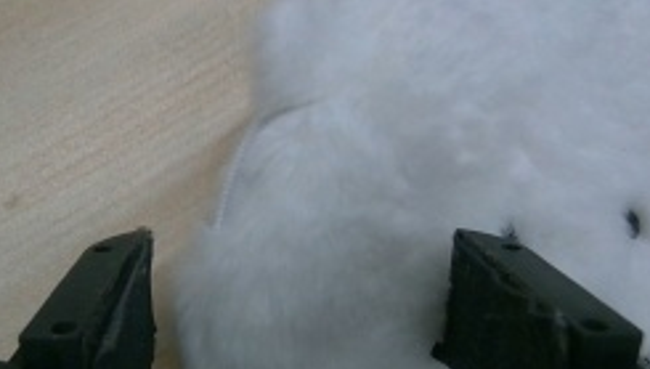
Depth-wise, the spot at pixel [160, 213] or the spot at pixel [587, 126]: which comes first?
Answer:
the spot at pixel [160, 213]
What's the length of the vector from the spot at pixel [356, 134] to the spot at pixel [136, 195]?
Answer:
4.8 cm
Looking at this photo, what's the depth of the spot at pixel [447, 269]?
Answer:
10.8 cm
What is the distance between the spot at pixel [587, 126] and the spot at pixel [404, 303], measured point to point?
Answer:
6.9 cm
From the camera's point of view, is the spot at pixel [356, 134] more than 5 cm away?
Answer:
yes
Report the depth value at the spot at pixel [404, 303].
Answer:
10.6 cm
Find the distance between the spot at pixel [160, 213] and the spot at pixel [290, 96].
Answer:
3.7 cm
